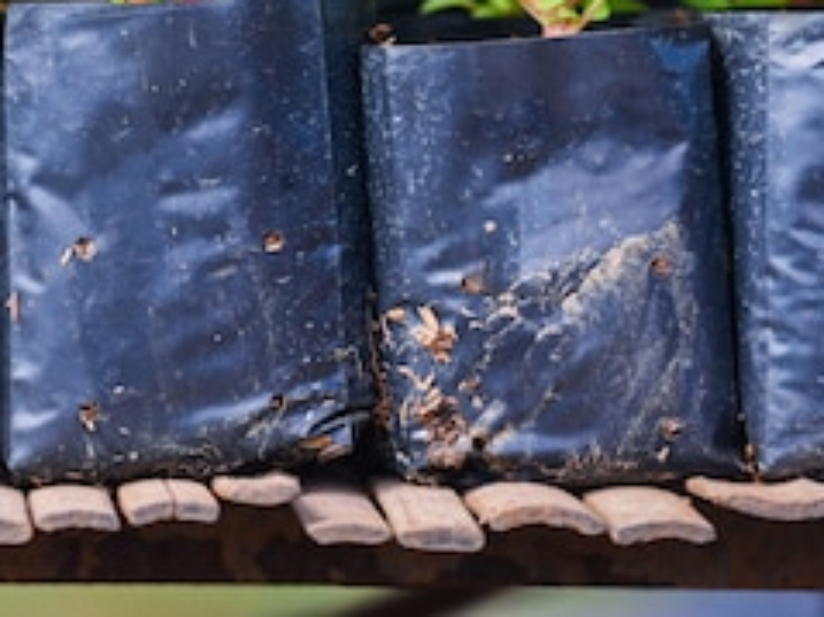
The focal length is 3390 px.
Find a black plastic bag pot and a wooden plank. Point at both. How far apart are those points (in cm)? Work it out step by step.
Black plastic bag pot: pixel (181, 236), depth ≈ 87.7 cm
Wooden plank: pixel (770, 498), depth ≈ 85.9 cm
Offset in the image plane ≈ 16.2 cm
Depth offset = 87.7 − 85.9 = 1.8 cm
Total distance = √(offset in the image plane² + depth offset²) = √(16.2² + 1.8²) = 16.3 cm
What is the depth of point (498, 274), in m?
0.880
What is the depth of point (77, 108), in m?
0.881
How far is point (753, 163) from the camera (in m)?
0.890
